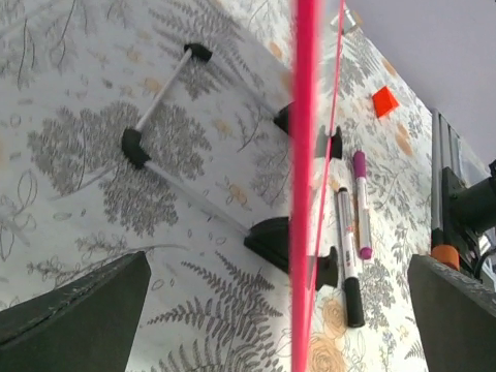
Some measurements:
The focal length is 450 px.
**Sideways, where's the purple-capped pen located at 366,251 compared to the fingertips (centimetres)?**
For the purple-capped pen located at 366,251: 7.7 centimetres to the right.

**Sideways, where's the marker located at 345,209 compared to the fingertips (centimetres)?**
For the marker located at 345,209: 6.0 centimetres to the right.

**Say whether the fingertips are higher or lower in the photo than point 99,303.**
The fingertips are higher in the photo.

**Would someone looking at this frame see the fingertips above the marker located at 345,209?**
No.

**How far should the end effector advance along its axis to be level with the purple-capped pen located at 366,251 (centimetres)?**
14.4 centimetres or so.

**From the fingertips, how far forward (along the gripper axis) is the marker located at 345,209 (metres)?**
The marker located at 345,209 is 0.180 metres ahead.

